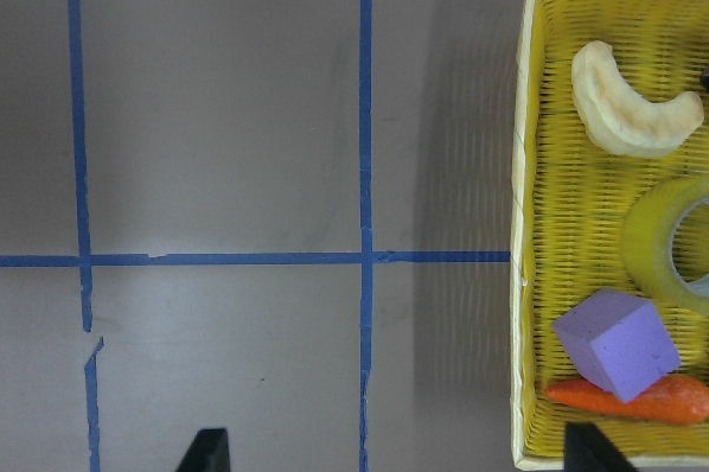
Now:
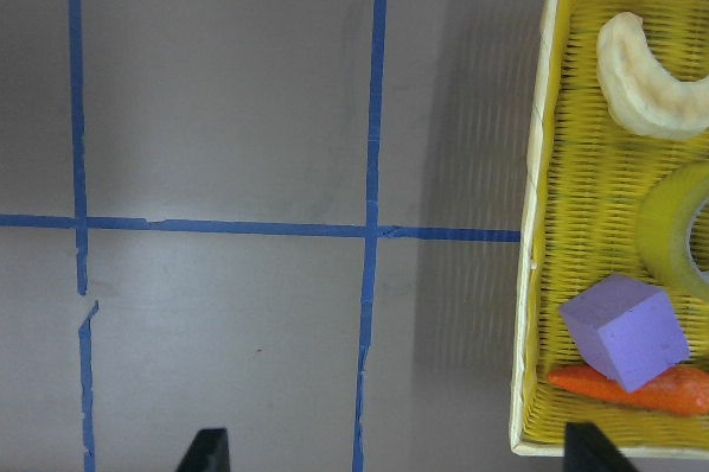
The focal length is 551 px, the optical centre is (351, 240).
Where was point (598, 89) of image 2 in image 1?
[575, 113]
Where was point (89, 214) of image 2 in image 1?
[93, 252]
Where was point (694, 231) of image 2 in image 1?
[675, 244]
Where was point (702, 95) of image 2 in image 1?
[673, 115]
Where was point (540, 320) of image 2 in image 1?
[535, 337]
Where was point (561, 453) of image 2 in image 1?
[563, 466]
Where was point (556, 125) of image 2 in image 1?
[538, 148]
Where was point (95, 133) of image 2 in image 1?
[98, 174]
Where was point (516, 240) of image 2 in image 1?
[506, 259]
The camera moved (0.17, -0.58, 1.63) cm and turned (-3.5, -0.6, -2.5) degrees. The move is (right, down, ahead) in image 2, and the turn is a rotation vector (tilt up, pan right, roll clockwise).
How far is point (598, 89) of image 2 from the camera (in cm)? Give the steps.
Same point in image 1: (575, 113)
Lens distortion: small
Without the rotation = (575, 113) rotated by (3.5, 0.6, 2.5) degrees = (592, 87)
Disparity in x = 592 − 598 = -6 px, too small to triangulate
Depth by eye ≈ 44.5 cm
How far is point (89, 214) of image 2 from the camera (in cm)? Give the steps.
Same point in image 1: (93, 252)
Lens distortion: small
Without the rotation = (93, 252) rotated by (3.5, 0.6, 2.5) degrees = (100, 207)
Disparity in x = 100 − 89 = 11 px
Pixels from centre = 100 − 351 = -251 px
Depth = (focal length × move right − pixels from centre × move ahead) / disparity = (551 × 0.17 − (-251) × 1.63) / 11 = (93.67 − (-409.13)) / 11 = 502.8 / 11 = 45.7 cm
